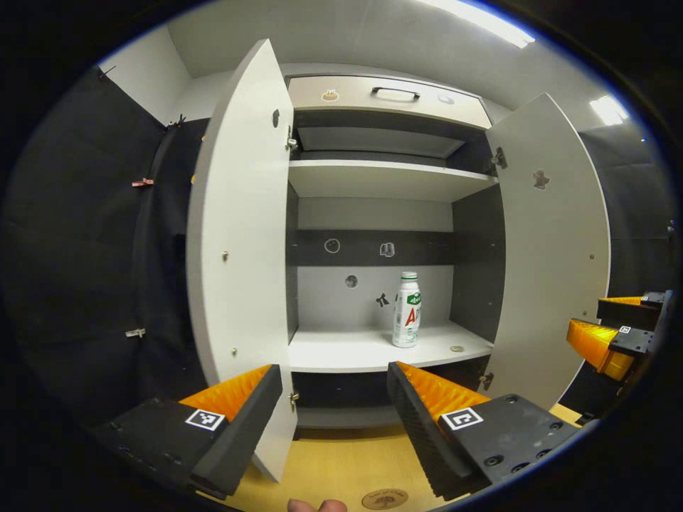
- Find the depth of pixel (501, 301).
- 16.8 in
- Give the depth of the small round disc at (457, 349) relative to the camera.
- 17.5 in
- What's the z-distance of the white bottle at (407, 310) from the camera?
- 19.4 in
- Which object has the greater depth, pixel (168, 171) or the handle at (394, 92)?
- Pixel (168, 171)
